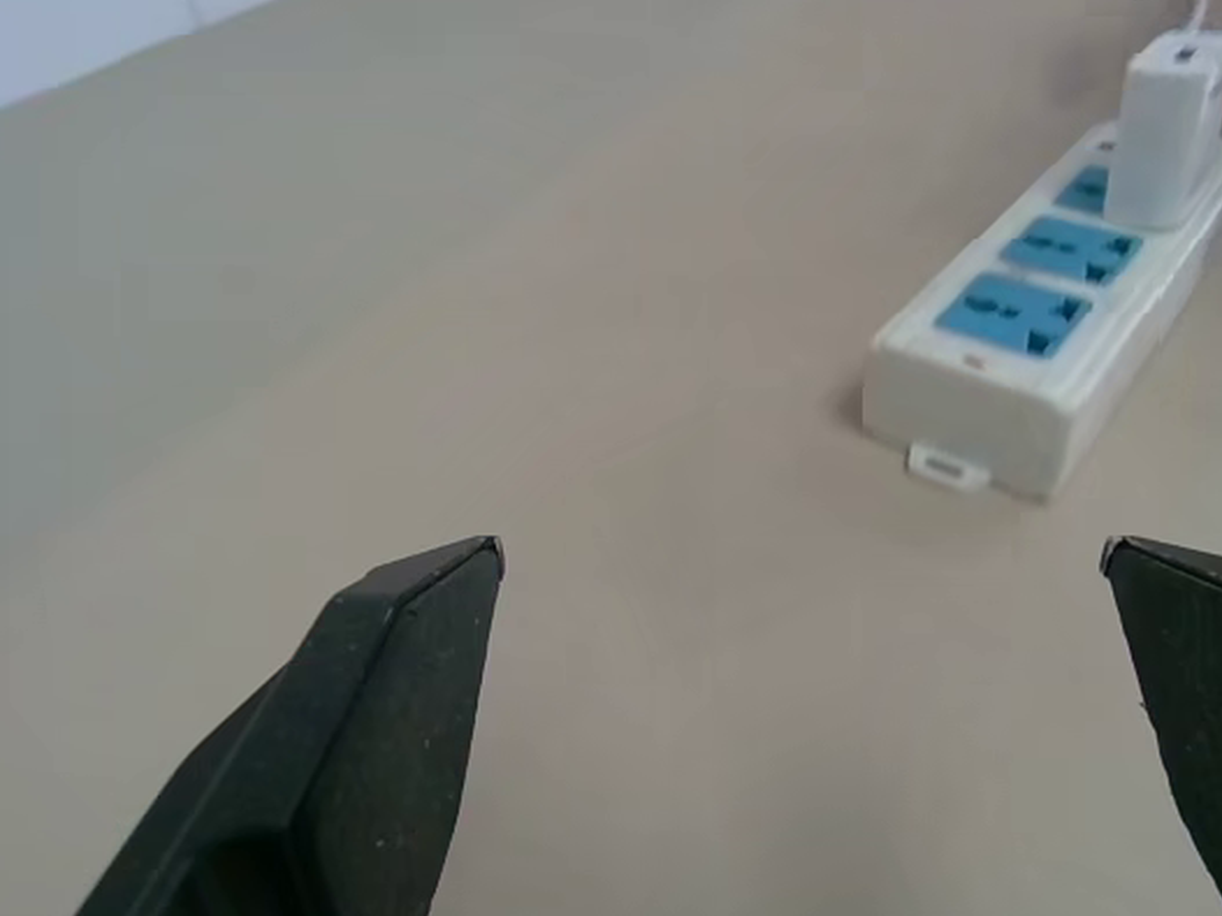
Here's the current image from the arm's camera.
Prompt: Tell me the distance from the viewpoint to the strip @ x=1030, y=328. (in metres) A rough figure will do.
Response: Close to 0.25 metres.

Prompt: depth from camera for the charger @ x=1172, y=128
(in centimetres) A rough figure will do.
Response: Depth: 27 centimetres.

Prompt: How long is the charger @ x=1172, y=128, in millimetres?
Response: Looks like 62 millimetres.

